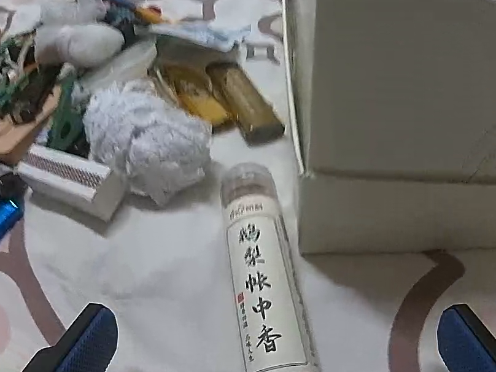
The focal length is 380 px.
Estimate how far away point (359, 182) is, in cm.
12.7
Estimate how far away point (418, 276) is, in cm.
15.0
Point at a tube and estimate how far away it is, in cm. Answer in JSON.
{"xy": [274, 286], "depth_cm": 12.5}
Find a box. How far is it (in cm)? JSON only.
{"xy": [492, 96], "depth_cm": 9.9}
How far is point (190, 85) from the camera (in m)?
0.225
